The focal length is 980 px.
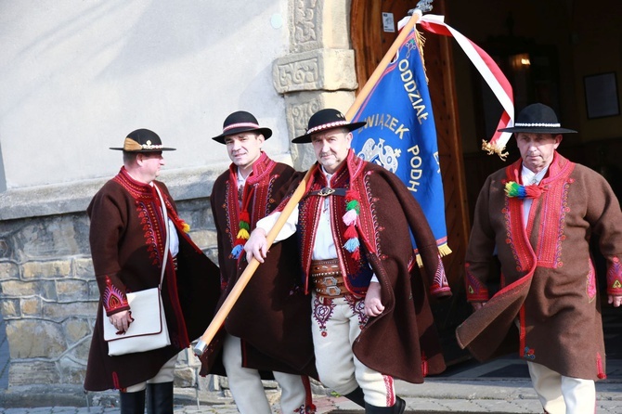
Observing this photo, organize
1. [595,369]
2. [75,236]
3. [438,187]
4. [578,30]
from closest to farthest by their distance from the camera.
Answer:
[595,369]
[438,187]
[75,236]
[578,30]

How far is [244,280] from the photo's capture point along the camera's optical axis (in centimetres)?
461

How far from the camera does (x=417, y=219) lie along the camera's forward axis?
4754 mm

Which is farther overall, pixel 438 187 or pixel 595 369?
pixel 438 187

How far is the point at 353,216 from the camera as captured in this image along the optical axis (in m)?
4.65

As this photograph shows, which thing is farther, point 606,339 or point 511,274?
point 606,339

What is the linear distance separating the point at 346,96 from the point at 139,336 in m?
2.28

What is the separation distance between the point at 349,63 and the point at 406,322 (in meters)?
2.51

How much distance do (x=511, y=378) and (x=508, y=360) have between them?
29.5 inches

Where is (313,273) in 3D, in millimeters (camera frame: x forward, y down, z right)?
(4867, 329, 12)

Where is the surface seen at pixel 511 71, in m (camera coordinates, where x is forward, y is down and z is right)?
(11.26, -1.56, 2.30)

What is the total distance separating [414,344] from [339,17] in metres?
2.81

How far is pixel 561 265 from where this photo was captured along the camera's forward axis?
455cm

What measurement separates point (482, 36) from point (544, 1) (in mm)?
1522

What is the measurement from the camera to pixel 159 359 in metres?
5.57

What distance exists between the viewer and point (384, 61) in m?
5.13

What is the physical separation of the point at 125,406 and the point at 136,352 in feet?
1.14

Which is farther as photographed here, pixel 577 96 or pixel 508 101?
pixel 577 96

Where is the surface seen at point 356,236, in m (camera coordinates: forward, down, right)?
(4.66, 0.14, 0.21)

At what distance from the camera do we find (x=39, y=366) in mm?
8133

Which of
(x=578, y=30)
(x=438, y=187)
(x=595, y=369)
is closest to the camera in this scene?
(x=595, y=369)

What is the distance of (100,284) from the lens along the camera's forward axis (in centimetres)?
542

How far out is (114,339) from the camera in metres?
5.46
